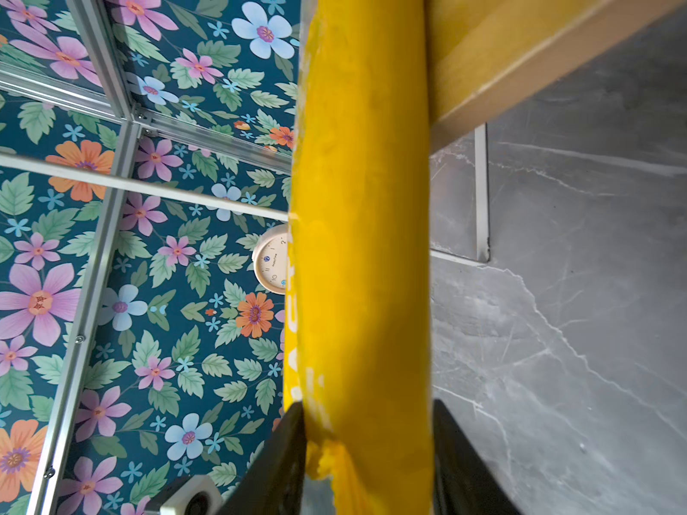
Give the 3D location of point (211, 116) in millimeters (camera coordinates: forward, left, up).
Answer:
(647, 286, 292)

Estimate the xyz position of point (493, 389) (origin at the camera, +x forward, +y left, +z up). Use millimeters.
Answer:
(221, -118, -97)

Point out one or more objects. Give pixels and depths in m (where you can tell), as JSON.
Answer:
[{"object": "yellow pasta pack", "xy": [361, 222]}, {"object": "shelf", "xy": [490, 53], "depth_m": 0.065}]

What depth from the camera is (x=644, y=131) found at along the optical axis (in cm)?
15.4

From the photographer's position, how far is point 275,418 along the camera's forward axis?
0.752 metres

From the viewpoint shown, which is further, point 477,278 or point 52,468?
point 52,468

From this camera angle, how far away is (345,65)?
2.70 inches

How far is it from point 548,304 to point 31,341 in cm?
81.7

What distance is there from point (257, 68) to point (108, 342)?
583 millimetres

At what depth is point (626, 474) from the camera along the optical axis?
147mm

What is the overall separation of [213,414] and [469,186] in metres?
0.724

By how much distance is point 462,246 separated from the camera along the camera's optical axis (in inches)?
10.47

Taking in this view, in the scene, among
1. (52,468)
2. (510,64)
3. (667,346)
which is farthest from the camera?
(52,468)

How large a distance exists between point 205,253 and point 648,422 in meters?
0.763

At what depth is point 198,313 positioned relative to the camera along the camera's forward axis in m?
0.705

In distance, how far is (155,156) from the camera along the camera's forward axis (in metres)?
0.688

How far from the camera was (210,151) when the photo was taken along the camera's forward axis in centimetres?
73.2

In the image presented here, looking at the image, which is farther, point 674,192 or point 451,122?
point 674,192
